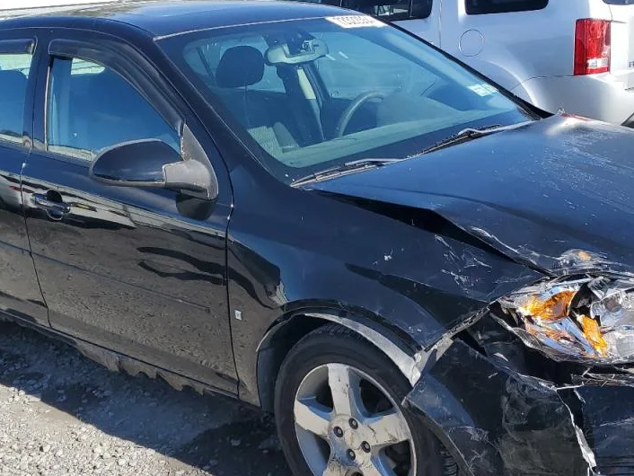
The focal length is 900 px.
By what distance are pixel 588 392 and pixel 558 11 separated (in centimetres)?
482

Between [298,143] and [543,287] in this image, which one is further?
[298,143]

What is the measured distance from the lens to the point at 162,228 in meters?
3.30

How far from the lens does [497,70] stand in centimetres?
688

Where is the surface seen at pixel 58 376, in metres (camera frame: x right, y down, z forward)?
(-1.31, 0.70, 4.54)

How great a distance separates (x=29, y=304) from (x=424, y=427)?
2.27 meters

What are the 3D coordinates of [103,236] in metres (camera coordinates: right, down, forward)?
(-0.84, 0.00, 3.54)

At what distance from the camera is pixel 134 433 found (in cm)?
388

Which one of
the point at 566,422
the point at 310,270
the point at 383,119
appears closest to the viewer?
the point at 566,422

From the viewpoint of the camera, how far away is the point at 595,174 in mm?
3031

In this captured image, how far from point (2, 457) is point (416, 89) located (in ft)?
7.75

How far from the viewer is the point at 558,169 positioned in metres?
3.07

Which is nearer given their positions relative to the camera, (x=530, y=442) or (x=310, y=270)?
(x=530, y=442)

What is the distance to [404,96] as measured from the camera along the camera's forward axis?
148 inches

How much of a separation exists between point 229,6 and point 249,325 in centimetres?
167

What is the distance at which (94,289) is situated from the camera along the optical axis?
146 inches

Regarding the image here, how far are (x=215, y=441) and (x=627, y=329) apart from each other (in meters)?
1.91

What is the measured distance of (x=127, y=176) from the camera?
3093 mm

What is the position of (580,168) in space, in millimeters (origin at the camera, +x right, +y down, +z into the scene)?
(911, -240, 3094)

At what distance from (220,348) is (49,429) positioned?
1.22 meters

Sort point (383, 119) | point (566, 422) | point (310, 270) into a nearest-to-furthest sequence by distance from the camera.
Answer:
point (566, 422), point (310, 270), point (383, 119)

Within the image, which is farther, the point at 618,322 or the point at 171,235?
the point at 171,235

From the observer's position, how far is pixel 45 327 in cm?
415
